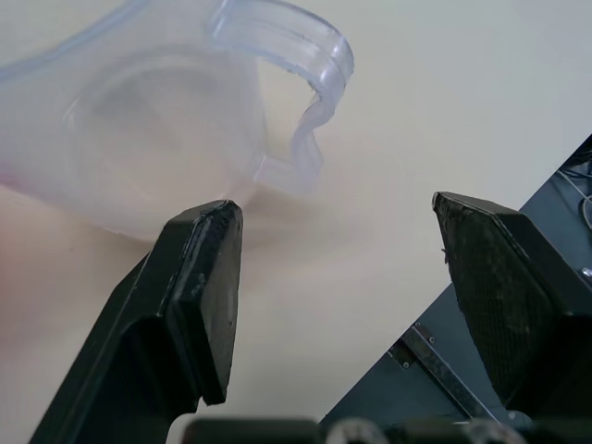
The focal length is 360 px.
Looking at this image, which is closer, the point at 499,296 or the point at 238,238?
the point at 499,296

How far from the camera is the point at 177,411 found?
0.07 m

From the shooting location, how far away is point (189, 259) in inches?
2.52

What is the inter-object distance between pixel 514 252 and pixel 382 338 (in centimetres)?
7.8

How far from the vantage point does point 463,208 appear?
0.275ft

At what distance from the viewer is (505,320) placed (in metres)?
0.07

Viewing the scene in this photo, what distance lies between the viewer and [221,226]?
75 mm

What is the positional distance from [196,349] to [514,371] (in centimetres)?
5.6

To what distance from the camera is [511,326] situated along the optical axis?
0.07 m

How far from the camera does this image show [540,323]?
0.192 ft

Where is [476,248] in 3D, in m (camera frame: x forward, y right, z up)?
(0.076, 0.038, -0.006)

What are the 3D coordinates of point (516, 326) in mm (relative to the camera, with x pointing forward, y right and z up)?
(63, 39, -19)

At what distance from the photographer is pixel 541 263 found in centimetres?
6.2

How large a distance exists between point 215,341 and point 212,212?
0.03m
